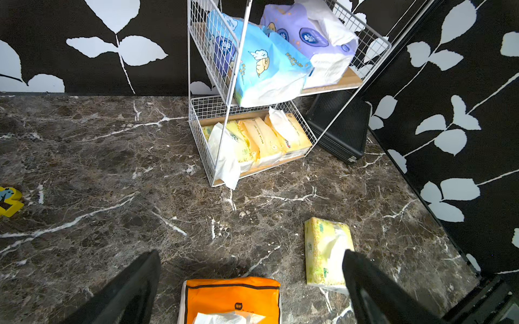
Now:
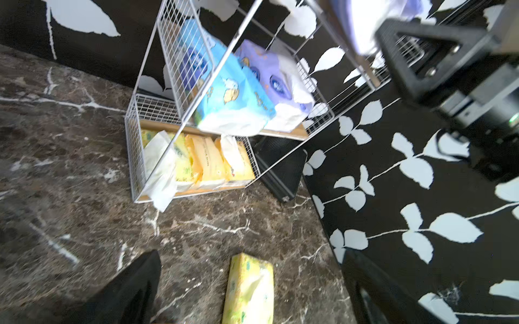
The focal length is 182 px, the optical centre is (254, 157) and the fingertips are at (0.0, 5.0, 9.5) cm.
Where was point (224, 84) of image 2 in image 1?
[254, 57]
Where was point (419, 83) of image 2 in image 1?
out of view
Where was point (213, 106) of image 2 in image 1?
[249, 81]
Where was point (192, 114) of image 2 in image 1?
[233, 95]
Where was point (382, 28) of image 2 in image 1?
out of view
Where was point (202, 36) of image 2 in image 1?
[223, 20]
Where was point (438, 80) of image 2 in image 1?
out of view
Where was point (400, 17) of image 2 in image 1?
out of view
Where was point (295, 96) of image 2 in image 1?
[332, 40]
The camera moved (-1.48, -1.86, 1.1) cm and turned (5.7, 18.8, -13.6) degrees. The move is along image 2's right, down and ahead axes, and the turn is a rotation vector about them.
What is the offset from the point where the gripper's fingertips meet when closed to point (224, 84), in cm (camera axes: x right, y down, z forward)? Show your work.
Same point in image 1: (254, 57)
Lens distortion: small, but non-square pixels can throw off triangulation
Estimated depth ~ 22.1 cm
Right of the camera ~ -3.6 cm
Down from the camera ~ -8.3 cm
Offset = (right, down, depth) - fingertips = (-3.6, -8.3, 22.1) - (0.0, 5.0, 9.5) = (-3.6, -13.3, 12.6) cm
Is that point where the fingertips would close? no
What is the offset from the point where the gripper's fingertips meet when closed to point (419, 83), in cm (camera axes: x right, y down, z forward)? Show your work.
Same point in image 1: out of view, so can't triangulate
Estimated depth ~ 17.3 cm
Right of the camera ~ 15.7 cm
Down from the camera ~ -6.6 cm
Offset = (right, down, depth) - fingertips = (15.7, -6.6, 17.3) - (0.0, 5.0, 9.5) = (15.7, -11.6, 7.8) cm
Is that point where the fingertips would close? no
